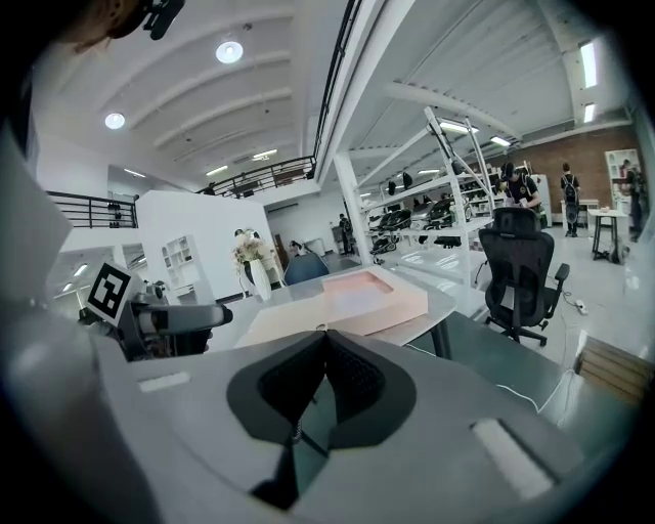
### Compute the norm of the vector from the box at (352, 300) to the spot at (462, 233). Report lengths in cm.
107 centimetres

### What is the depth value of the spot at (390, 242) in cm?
247 centimetres

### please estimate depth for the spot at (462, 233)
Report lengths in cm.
94 centimetres

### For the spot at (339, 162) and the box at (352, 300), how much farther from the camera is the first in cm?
218 centimetres

